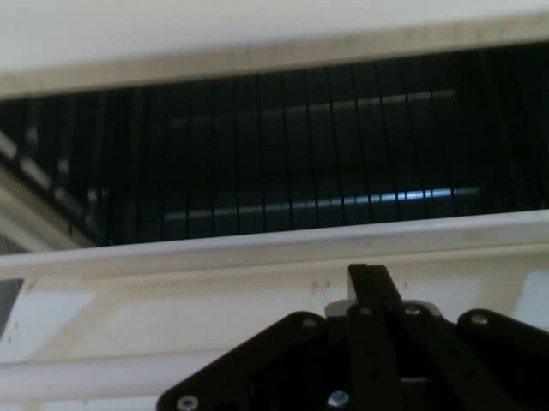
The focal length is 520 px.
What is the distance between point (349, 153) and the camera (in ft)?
1.58

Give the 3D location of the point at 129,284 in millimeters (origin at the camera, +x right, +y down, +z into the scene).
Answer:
(-136, 75, 485)

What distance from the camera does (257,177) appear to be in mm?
488

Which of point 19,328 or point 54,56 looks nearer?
point 54,56

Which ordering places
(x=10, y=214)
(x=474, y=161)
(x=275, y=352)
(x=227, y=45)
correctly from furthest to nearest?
(x=474, y=161)
(x=10, y=214)
(x=227, y=45)
(x=275, y=352)

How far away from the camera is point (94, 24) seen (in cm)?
21.1

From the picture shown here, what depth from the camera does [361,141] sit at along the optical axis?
484mm

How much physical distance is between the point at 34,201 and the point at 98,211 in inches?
3.45

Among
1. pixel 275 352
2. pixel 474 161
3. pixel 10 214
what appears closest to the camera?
pixel 275 352

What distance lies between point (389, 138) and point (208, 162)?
0.564 ft

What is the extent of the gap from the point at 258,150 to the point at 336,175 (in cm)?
7.9

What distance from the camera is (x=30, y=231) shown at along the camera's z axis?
34.6cm

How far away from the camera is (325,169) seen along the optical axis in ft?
1.58

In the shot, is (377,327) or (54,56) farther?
(54,56)

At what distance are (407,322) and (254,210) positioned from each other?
0.35 meters

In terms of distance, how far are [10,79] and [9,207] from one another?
5.13 inches

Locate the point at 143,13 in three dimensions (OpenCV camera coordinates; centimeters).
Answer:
(-5.2, -7.7, 20.9)

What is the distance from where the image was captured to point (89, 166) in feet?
1.38

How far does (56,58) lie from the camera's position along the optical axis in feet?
0.69

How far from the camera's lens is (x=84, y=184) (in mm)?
411

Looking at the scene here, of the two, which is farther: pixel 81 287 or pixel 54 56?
pixel 81 287

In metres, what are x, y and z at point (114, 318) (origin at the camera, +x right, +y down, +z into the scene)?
(-0.146, 0.103, 0.474)

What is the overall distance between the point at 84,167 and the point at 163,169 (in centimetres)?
8.9
